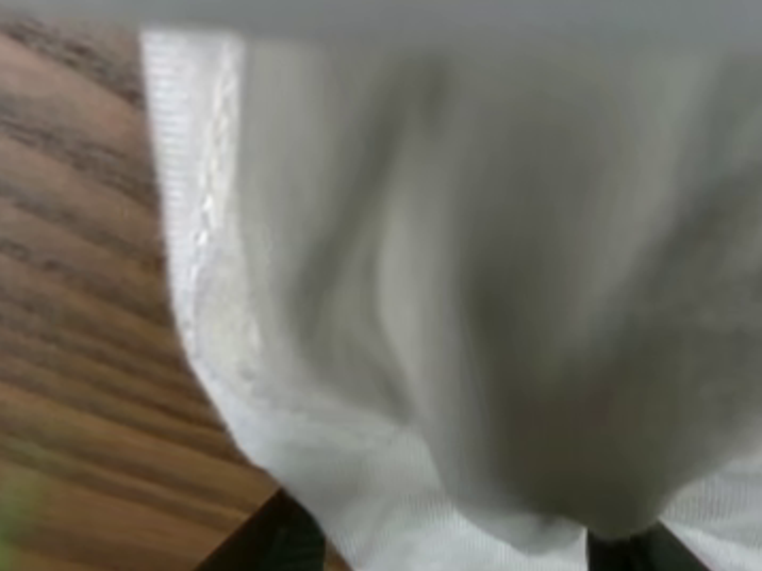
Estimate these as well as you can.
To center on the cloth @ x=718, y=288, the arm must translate right.
